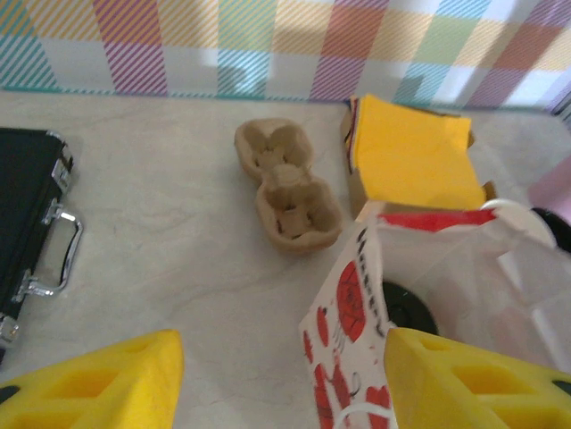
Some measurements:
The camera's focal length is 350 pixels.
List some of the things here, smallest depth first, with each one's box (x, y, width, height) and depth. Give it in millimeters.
- white red paper bag: [300, 210, 271, 218], 283 mm
- black round lid: [383, 282, 55, 53], 321 mm
- white round lid: [481, 198, 76, 50], 391 mm
- black briefcase: [0, 128, 83, 231], 412 mm
- cardboard cup carrier: [235, 118, 107, 136], 493 mm
- cardboard box: [340, 98, 157, 124], 497 mm
- yellow cloth: [354, 95, 131, 114], 563 mm
- pink container: [528, 156, 43, 68], 571 mm
- plaid fabric: [0, 0, 571, 110], 639 mm

